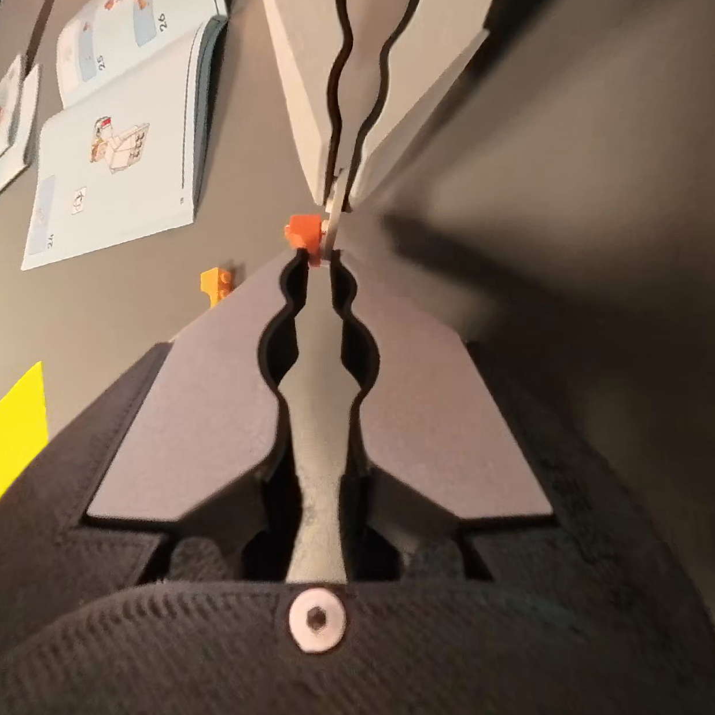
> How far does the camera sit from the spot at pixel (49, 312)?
265 mm
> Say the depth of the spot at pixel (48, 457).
71 mm
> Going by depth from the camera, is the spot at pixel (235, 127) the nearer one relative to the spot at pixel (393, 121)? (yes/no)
no
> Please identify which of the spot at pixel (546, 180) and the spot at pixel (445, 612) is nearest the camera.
the spot at pixel (445, 612)
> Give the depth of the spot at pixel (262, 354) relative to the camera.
92 mm
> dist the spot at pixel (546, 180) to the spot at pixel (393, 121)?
49 mm
